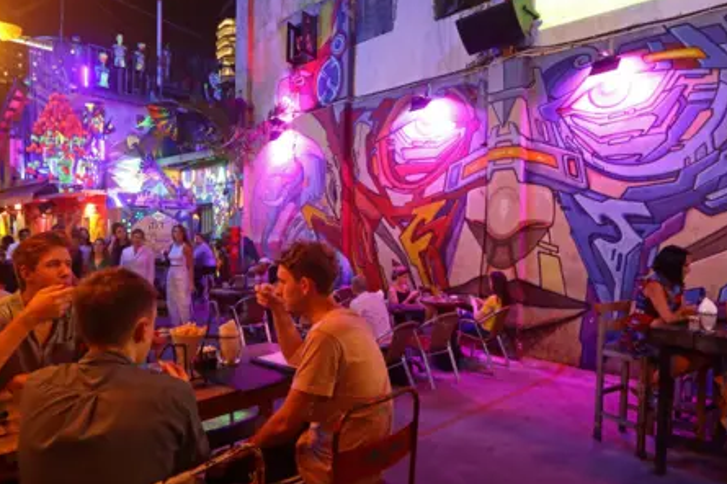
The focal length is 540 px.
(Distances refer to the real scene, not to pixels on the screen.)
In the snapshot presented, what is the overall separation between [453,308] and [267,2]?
33.2 feet

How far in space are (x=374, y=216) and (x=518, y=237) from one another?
3.20 m

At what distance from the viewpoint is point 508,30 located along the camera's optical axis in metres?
7.75

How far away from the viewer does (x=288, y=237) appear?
12.5m

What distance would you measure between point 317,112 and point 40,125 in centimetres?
1482

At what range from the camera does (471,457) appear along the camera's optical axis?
4359mm

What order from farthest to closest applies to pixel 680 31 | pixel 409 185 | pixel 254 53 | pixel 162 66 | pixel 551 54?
pixel 162 66
pixel 254 53
pixel 409 185
pixel 551 54
pixel 680 31

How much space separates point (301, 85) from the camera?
1216 cm

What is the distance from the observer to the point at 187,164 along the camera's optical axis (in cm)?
1783

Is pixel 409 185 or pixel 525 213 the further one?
pixel 409 185

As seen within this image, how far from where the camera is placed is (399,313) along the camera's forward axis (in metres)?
7.23

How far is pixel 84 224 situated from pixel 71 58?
285 inches

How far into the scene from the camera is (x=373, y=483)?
2.46 meters

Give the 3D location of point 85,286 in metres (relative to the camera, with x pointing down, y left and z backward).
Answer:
(0.14, 0.89, -1.73)

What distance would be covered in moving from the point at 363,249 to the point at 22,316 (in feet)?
27.8

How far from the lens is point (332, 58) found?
11.3m

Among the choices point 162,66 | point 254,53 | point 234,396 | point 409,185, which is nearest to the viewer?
point 234,396

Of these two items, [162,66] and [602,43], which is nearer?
[602,43]

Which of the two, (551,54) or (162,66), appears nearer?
(551,54)

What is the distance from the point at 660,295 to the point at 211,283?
9.96m

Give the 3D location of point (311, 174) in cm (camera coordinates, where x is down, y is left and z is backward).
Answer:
(-148, 114, -1179)

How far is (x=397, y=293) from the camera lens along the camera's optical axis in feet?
25.2

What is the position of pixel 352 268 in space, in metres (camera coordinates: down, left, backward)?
(0.54, 0.23, -10.79)
